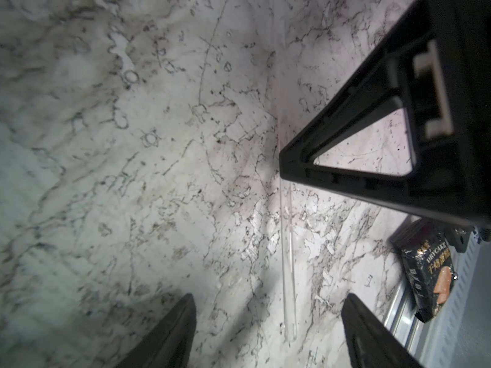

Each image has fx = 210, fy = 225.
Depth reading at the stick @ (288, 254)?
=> 12.5 centimeters
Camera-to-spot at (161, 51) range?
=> 10.5 centimeters
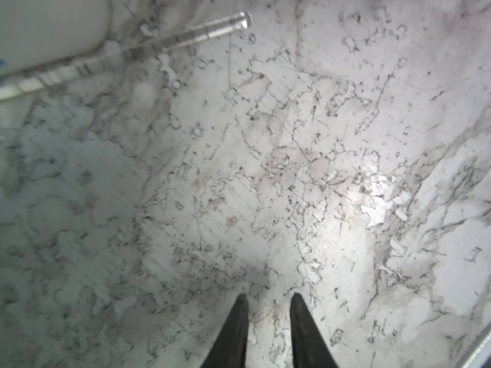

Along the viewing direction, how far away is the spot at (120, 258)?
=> 12.5 centimeters
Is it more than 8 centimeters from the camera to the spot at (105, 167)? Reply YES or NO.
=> YES
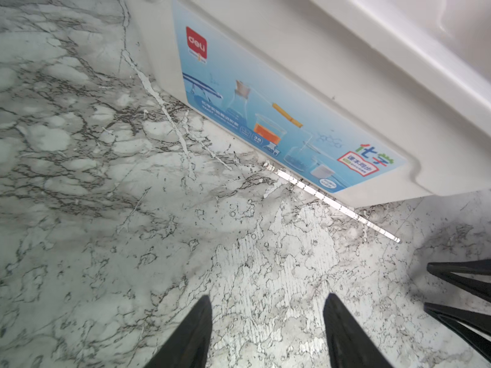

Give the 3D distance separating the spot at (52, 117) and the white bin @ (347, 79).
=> 25.3 centimeters
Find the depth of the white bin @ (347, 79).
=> 10.8 centimeters
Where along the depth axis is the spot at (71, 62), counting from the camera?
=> 22.9 centimeters
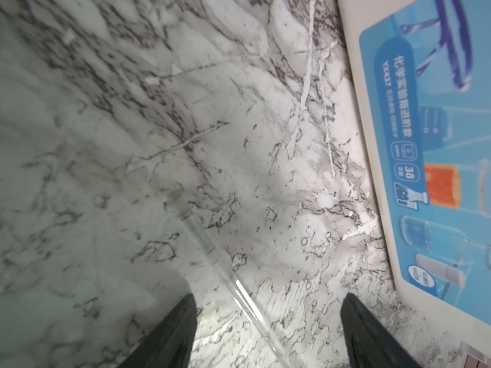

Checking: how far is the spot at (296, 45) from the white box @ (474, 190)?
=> 11.6 centimeters
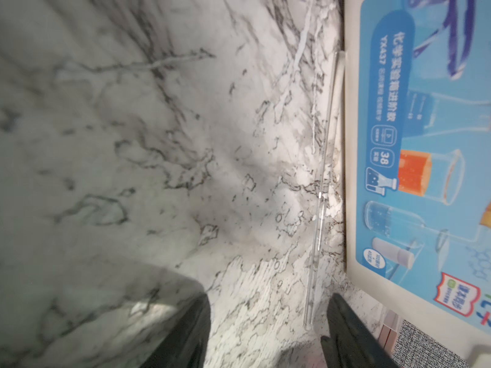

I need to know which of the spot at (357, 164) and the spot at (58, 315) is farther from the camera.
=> the spot at (357, 164)
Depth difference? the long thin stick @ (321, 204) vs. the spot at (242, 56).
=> 6.4 centimeters
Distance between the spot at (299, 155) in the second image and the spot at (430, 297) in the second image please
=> 11.3 centimeters
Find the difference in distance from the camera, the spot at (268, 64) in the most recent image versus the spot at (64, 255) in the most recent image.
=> 3.1 centimeters
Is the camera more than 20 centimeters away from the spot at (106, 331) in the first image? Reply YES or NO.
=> NO
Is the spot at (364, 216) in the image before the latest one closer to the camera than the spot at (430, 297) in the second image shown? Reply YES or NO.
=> NO
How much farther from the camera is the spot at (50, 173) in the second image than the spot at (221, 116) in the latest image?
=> 4.3 centimeters
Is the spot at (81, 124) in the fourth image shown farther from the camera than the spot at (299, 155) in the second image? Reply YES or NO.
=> NO
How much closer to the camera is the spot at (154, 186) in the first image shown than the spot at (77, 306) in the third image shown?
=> 7.5 centimeters
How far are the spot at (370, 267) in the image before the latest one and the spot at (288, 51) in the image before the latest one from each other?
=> 16.8 centimeters
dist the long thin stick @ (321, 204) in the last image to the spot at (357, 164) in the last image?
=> 3.7 centimeters
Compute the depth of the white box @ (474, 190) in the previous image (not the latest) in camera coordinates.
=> 9.1 centimeters
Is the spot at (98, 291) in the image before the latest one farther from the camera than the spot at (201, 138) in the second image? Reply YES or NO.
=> NO
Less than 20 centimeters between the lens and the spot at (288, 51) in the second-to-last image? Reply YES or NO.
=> YES
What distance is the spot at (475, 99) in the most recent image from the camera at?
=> 8.0 centimeters
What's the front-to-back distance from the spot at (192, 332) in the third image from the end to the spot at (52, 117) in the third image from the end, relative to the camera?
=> 13.9 centimeters
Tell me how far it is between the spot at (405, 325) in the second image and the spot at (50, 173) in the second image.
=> 22.1 centimeters
